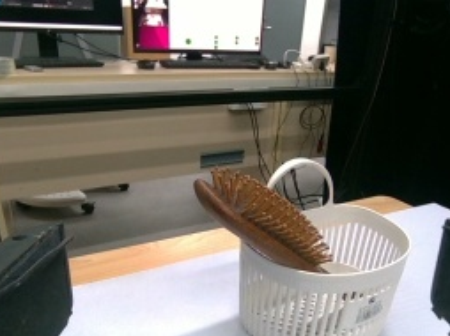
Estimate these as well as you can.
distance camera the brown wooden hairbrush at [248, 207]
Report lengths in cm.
27.4 centimetres

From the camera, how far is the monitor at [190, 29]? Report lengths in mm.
1693 millimetres

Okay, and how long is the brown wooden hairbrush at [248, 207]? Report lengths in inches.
4.2 inches

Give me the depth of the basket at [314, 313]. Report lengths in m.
0.313 metres

